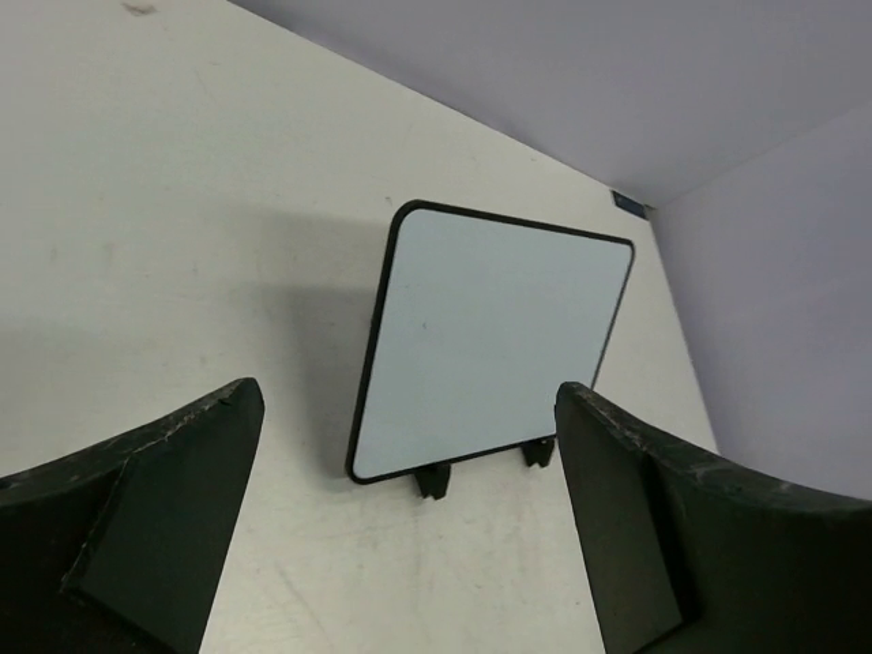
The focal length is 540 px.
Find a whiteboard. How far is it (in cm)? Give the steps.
Location: (497, 305)
Edge pixels: (470, 456), (516, 219)
Span in pixels = √((516 − 470)² + (456 − 219)²) = 241 px
Real span ≈ 20.7 cm
Distance = focal length × real span ÷ span in pixels = 540 × 20.7 ÷ 241 = 46.4 cm
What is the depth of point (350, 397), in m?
0.445
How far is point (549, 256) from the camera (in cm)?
44.7
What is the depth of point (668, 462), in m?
0.088
